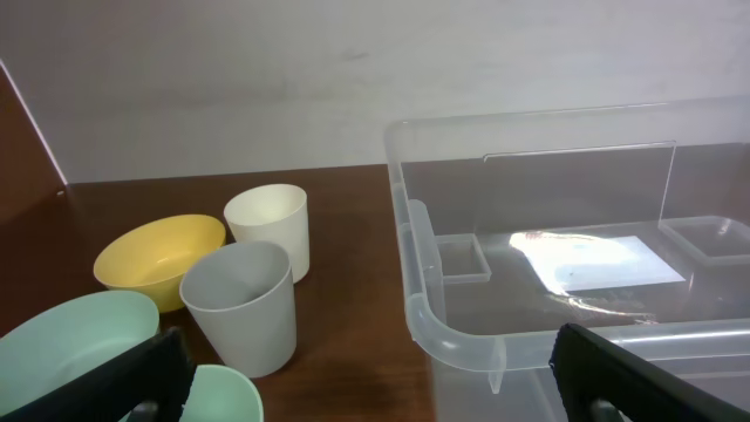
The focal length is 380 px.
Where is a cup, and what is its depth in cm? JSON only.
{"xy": [266, 211], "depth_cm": 37.8}
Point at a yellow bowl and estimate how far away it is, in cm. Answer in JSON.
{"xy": [144, 263], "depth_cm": 40.0}
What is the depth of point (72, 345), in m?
0.31
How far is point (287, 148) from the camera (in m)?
0.62
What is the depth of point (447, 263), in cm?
38.8
